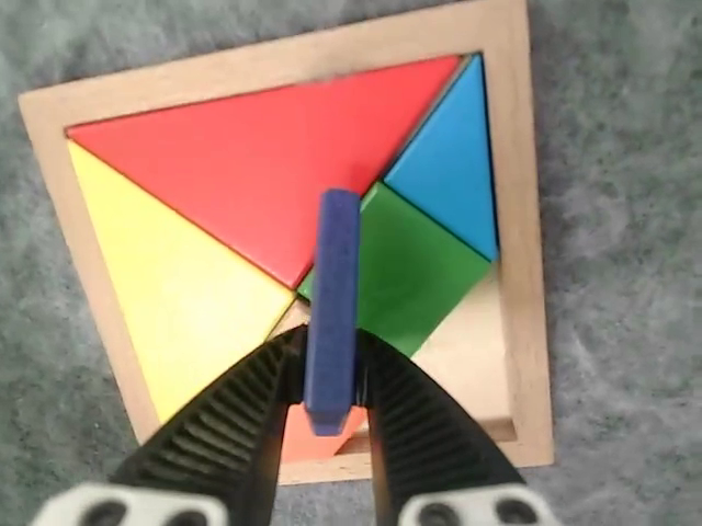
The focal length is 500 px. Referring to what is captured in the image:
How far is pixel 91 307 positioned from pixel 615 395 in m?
0.152

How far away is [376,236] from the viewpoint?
0.126 meters

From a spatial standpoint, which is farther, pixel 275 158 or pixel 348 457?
pixel 348 457

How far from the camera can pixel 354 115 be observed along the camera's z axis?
0.383 feet

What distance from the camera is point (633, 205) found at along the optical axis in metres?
0.126

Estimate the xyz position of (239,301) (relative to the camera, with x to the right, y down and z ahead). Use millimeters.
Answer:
(-29, 12, 135)

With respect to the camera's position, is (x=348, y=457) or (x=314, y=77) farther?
(x=348, y=457)

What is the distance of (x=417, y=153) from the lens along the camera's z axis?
0.119m

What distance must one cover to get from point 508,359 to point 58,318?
139 mm

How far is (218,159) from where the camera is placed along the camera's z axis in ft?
0.407

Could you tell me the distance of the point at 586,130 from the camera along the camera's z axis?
4.79 inches

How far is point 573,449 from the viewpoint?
0.497 feet

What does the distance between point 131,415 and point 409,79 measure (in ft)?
0.417

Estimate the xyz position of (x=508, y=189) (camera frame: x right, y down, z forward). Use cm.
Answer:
(3.9, -1.6, 11.9)

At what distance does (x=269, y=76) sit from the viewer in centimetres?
11.7

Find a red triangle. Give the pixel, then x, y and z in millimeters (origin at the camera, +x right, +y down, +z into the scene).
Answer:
(264,164), at (-20, -23, 123)

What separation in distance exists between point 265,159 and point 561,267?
8.2 centimetres
